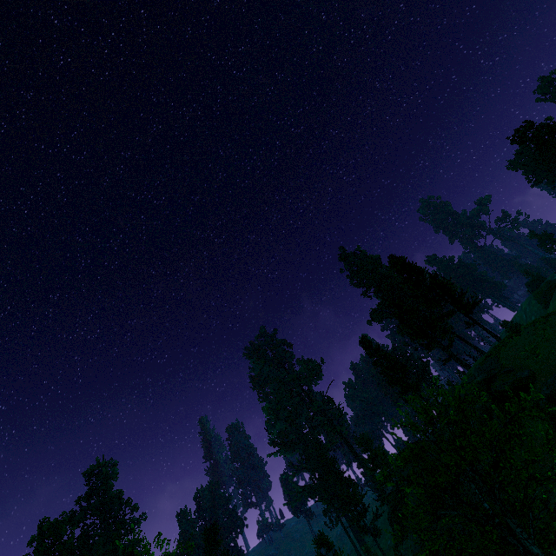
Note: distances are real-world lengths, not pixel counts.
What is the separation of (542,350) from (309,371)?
2211 inches

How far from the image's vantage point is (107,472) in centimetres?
7512

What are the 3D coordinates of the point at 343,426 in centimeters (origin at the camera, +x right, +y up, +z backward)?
(1594, -3621, -6756)

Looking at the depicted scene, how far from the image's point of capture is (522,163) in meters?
70.2

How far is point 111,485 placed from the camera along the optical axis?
246 feet

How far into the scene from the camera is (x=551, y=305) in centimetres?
5844

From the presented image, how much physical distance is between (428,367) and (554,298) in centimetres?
2842

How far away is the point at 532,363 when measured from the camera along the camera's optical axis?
75.6 ft

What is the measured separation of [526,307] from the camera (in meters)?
70.2

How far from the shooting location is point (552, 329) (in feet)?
76.7

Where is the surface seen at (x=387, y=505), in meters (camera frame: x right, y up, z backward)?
(23.94, -49.49, -60.56)

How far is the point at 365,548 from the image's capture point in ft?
146

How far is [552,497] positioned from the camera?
1848cm

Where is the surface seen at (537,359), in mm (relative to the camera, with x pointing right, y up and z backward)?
(21207, -6643, -22734)

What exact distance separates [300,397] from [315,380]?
20.8 ft
